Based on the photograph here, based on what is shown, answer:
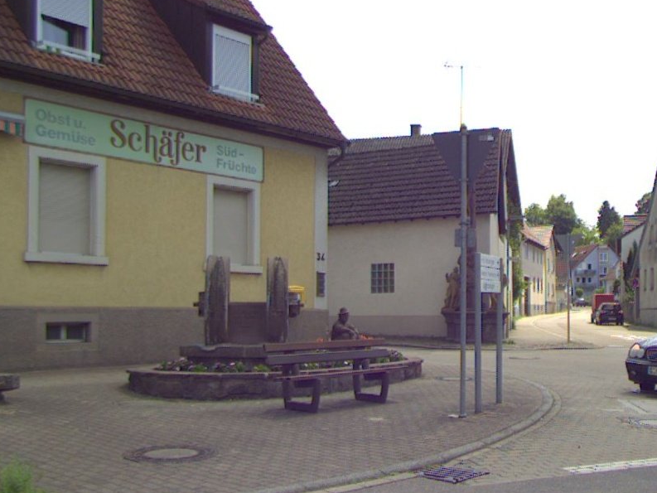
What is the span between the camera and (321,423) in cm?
842

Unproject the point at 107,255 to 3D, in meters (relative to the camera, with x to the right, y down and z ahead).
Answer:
(-3.87, 0.17, 15.21)

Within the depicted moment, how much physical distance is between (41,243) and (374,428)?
848 cm

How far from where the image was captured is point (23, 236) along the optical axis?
1416cm

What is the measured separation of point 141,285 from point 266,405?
665 centimetres

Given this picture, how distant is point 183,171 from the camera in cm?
1638

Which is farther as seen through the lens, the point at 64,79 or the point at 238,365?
the point at 64,79

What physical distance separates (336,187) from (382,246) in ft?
11.6

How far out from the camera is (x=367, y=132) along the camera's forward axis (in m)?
49.8

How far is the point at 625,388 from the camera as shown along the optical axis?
39.0 feet

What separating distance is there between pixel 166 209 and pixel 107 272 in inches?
66.1

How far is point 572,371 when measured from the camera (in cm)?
1420

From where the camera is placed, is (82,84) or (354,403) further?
(82,84)

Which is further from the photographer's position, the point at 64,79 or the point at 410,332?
the point at 410,332

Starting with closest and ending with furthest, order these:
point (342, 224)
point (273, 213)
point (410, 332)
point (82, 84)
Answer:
point (82, 84)
point (273, 213)
point (410, 332)
point (342, 224)

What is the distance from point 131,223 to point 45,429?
7.62 m

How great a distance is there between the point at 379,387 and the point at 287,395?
119 cm

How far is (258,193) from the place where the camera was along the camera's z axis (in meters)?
17.6

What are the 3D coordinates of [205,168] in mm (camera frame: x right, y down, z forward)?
(-2353, -1468, 16737)

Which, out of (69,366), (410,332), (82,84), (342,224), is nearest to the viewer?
(69,366)

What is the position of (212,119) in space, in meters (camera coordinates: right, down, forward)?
(-2.25, -2.40, 16.88)

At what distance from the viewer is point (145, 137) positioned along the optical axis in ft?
52.0

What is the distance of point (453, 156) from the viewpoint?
30.9 feet
